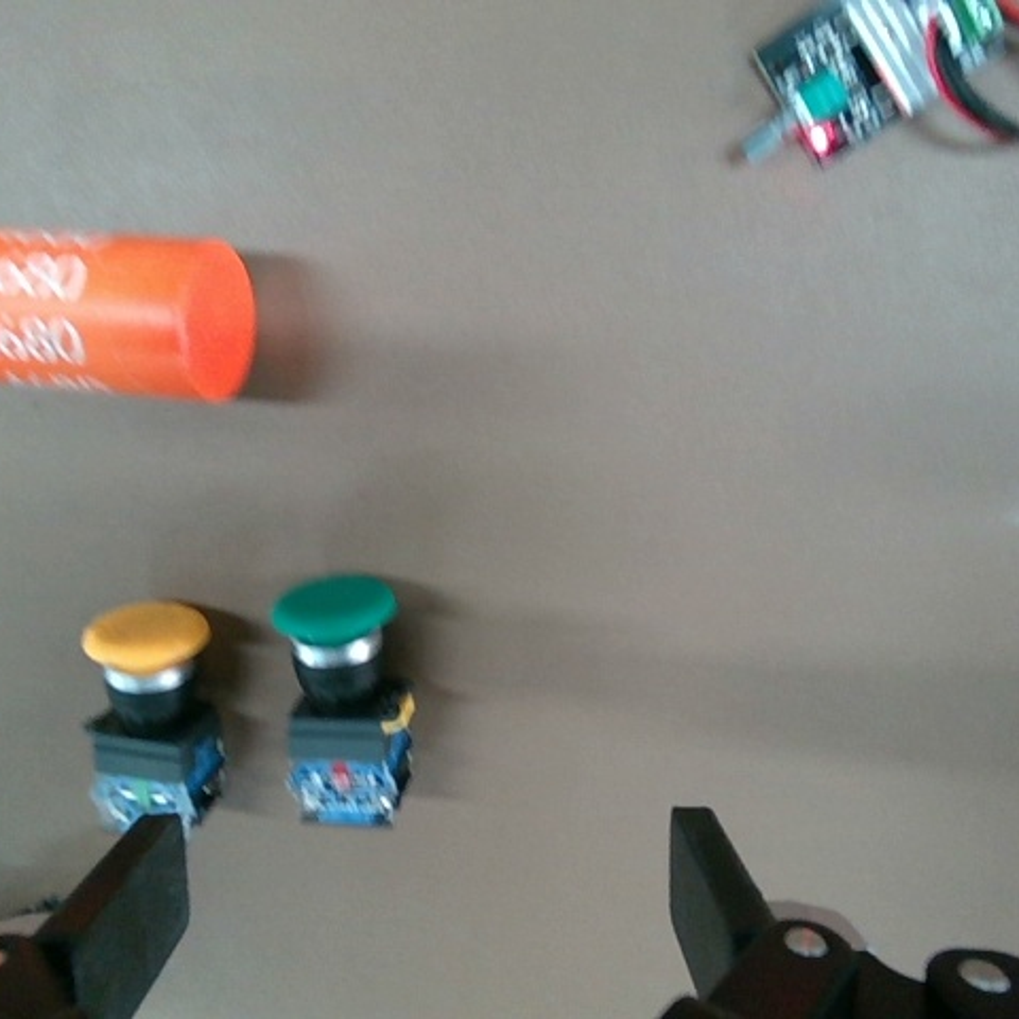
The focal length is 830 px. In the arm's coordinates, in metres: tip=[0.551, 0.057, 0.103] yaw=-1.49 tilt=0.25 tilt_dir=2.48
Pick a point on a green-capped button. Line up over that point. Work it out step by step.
Green-capped button: pixel (334, 610)
Where the gripper would land: (511, 616)
Offset right in the picture: about -0.051 m
Offset up in the picture: about 0.009 m
Picture right, in the arm's axes = (cos(yaw), sin(yaw)) = (cos(-1.49), sin(-1.49)) = (0.081, -0.997)
Picture up, in the arm's axes = (-sin(yaw), cos(yaw)) = (0.997, 0.081)
Move = offset right * picture right + offset up * picture up = -0.051 * (0.081, -0.997) + 0.009 * (0.997, 0.081) = (0.005, 0.052) m
Target = tip + move = (0.551, 0.057) + (0.005, 0.052) = (0.556, 0.109) m
Length of the move = sqrt(0.005^2 + 0.052^2) = 0.052 m
Lined up to begin with (within 0.02 m)? 0.052 >= 0.02, so no
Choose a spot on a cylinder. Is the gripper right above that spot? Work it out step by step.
Cylinder: pixel (92, 313)
Where the gripper would land: (511, 616)
Offset right in the picture: about -0.108 m
Offset up in the picture: about 0.100 m
Picture right, in the arm's axes = (cos(yaw), sin(yaw)) = (cos(-1.49), sin(-1.49)) = (0.081, -0.997)
Picture up, in the arm's axes = (-sin(yaw), cos(yaw)) = (0.997, 0.081)
Move = offset right * picture right + offset up * picture up = -0.108 * (0.081, -0.997) + 0.100 * (0.997, 0.081) = (0.091, 0.116) m
Target = tip + move = (0.551, 0.057) + (0.091, 0.116) = (0.642, 0.173) m
Length of the move = sqrt(0.091^2 + 0.116^2) = 0.147 m
Lined up (within 0.02 m)? 0.147 >= 0.02, so no
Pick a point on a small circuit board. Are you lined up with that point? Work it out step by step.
Small circuit board: pixel (848, 73)
Where the gripper would land: (511, 616)
Offset right in the picture: about 0.089 m
Offset up in the picture: about 0.155 m
Picture right, in the arm's axes = (cos(yaw), sin(yaw)) = (cos(-1.49), sin(-1.49)) = (0.081, -0.997)
Picture up, in the arm's axes = (-sin(yaw), cos(yaw)) = (0.997, 0.081)
Move = offset right * picture right + offset up * picture up = 0.089 * (0.081, -0.997) + 0.155 * (0.997, 0.081) = (0.162, -0.076) m
Target = tip + move = (0.551, 0.057) + (0.162, -0.076) = (0.713, -0.019) m
Length of the move = sqrt(0.162^2 + (-0.076)^2) = 0.179 m
Lined up (within 0.02 m)? 0.179 >= 0.02, so no
